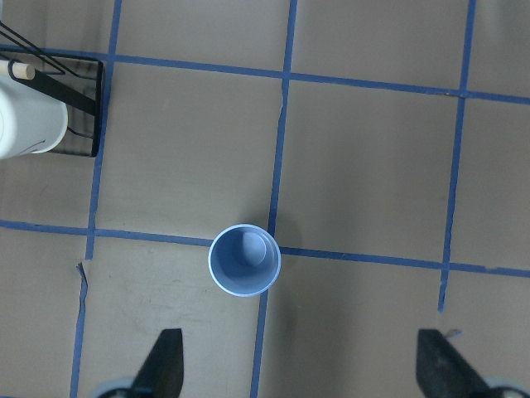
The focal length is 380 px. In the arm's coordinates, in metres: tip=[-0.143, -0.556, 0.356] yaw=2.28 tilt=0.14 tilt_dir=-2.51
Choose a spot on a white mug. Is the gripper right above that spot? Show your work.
White mug: at (29, 124)
Where the gripper would land: (277, 257)
Offset right in the picture ≈ -0.250 m
Offset up in the picture ≈ 0.145 m
Picture right, in the arm's axes = (cos(yaw), sin(yaw)) = (cos(2.28), sin(2.28)) = (-0.651, 0.759)
Picture up, in the arm's axes = (-sin(yaw), cos(yaw)) = (-0.759, -0.651)
Move = offset right × picture right + offset up × picture up = -0.250 × (-0.651, 0.759) + 0.145 × (-0.759, -0.651) = (0.053, -0.284) m
Target = tip + move = (-0.143, -0.556) + (0.053, -0.284) = (-0.090, -0.840) m
Distance to move = √(0.053² + (-0.284)²) = 0.289 m
Lined up (within 0.02 m)? 0.289 ≥ 0.02, so no
